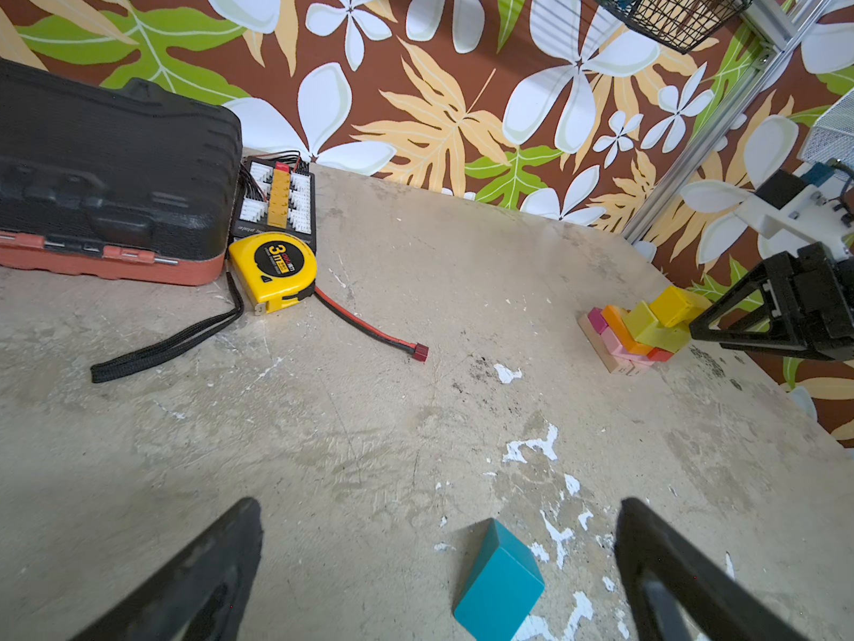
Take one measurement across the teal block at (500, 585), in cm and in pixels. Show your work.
Actual span ≈ 3.6 cm
Opposite edges: (470, 574), (538, 600)
Span in the image = √((538 - 470)² + (600 - 574)²) = 73 px
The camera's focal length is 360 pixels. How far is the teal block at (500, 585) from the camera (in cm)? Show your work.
Distance from the camera = focal length · actual span / span in the image = 360 · 3.6 / 73 = 17.8 cm
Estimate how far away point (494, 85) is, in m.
0.521
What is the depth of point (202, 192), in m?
0.243
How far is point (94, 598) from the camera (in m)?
0.141
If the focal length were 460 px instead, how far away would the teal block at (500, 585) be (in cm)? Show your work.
Distance from the camera = focal length · actual span / span in the image = 460 · 3.6 / 73 = 22.7 cm
